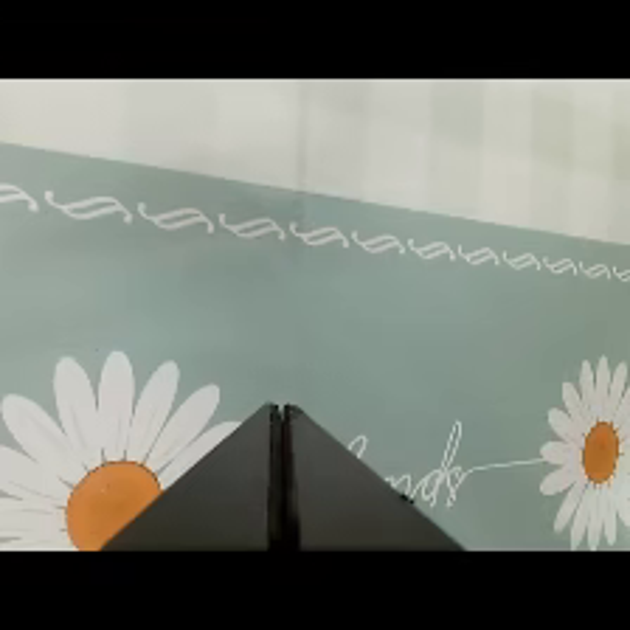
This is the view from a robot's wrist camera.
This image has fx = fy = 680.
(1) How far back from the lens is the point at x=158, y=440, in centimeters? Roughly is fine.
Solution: 27
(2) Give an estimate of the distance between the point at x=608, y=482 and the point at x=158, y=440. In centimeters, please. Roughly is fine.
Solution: 31
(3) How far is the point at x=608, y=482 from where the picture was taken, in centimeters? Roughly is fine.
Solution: 43
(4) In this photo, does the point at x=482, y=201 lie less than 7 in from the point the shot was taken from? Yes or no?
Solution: no
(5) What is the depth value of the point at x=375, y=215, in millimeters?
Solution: 321
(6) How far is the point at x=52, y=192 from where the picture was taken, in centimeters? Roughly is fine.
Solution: 24
